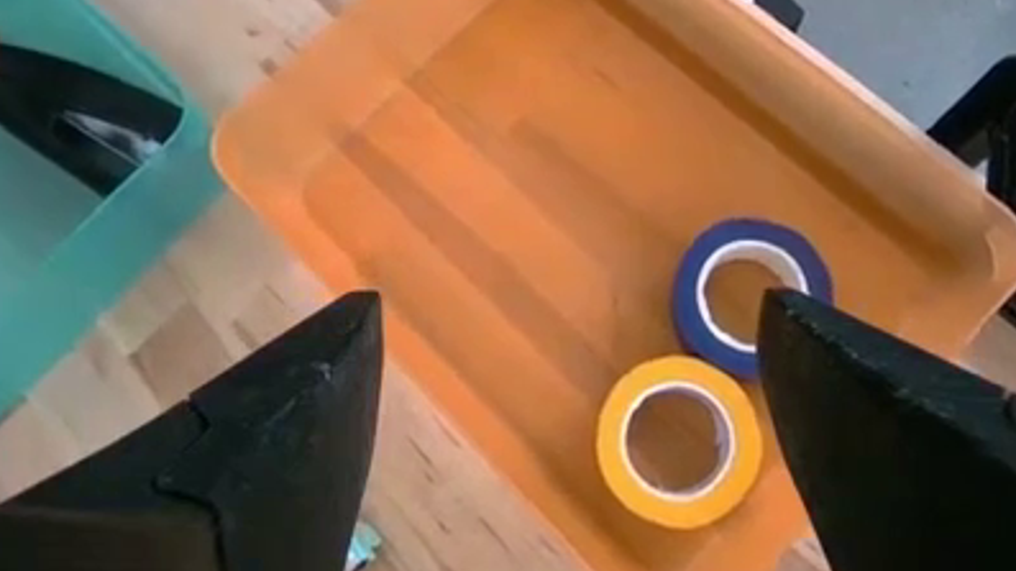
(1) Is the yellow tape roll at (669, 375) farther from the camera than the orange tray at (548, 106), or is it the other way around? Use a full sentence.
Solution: Given the yellow tape roll at (669, 375) and the orange tray at (548, 106), the farther one from the lens is the orange tray.
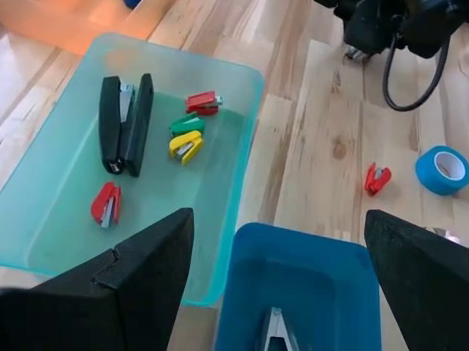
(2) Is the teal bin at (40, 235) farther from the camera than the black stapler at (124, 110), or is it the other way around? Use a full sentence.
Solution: Given the teal bin at (40, 235) and the black stapler at (124, 110), the farther one from the lens is the black stapler.
